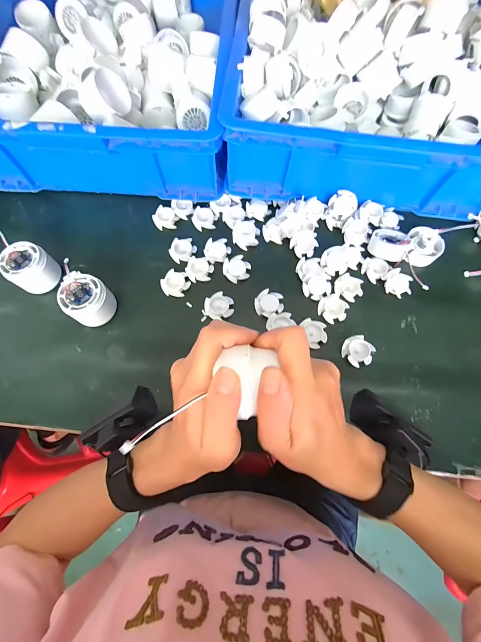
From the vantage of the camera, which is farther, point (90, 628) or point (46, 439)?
point (46, 439)

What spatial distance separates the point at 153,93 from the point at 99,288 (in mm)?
360

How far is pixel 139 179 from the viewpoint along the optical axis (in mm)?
437

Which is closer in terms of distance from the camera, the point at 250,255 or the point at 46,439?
the point at 250,255

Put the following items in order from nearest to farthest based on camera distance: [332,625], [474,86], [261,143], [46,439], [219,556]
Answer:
1. [332,625]
2. [219,556]
3. [261,143]
4. [474,86]
5. [46,439]

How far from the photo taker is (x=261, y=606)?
18.5 cm

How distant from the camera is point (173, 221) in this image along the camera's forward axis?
0.458 meters

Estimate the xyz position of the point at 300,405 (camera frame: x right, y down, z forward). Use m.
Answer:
(0.038, 0.054, 0.180)

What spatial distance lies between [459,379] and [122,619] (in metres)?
0.428

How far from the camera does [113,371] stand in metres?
0.381

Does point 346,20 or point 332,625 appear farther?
point 346,20

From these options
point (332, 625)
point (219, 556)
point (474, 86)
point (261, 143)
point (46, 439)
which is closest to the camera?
point (332, 625)

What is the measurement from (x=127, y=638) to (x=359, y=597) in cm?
14.5

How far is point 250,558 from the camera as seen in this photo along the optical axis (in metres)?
0.214

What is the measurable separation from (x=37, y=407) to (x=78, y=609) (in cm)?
22.7

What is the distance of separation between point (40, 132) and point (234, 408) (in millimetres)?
436

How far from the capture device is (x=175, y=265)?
43.6cm

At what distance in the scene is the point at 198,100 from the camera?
430mm

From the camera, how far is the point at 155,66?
1.527 feet

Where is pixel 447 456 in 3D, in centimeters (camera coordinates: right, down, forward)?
(24.9, 16.3, 34.0)

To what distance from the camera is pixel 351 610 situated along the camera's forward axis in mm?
176

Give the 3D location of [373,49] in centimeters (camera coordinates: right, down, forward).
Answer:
(19.1, -39.1, 40.7)

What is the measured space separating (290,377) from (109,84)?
1.639 feet
